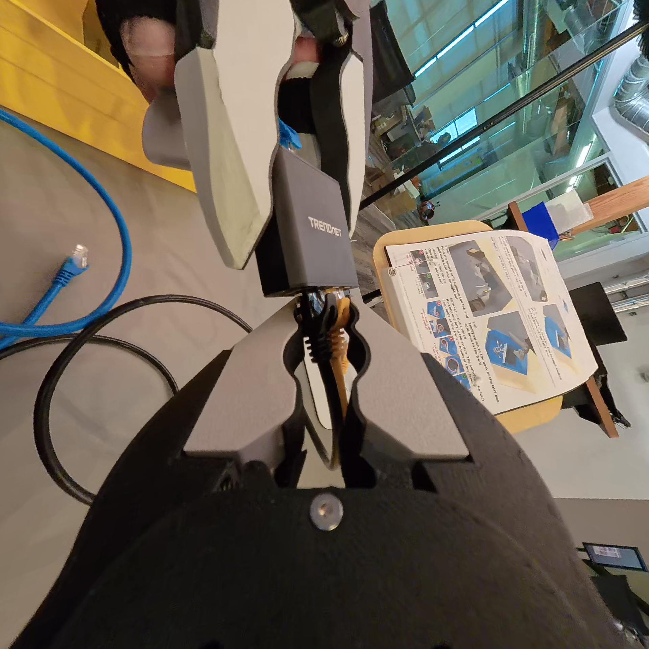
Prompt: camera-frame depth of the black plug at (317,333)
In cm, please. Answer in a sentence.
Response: That's 11.0cm.

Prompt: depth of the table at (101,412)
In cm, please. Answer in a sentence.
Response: That's 22.6cm.

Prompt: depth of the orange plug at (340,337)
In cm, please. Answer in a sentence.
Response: That's 11.8cm.

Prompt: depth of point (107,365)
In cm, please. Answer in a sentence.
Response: That's 24.0cm.

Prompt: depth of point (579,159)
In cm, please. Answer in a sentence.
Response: That's 355.8cm.

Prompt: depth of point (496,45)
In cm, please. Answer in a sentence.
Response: That's 468.9cm.

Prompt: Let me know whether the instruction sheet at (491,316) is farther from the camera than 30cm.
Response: Yes

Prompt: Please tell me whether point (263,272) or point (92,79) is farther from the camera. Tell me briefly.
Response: Looks like point (92,79).

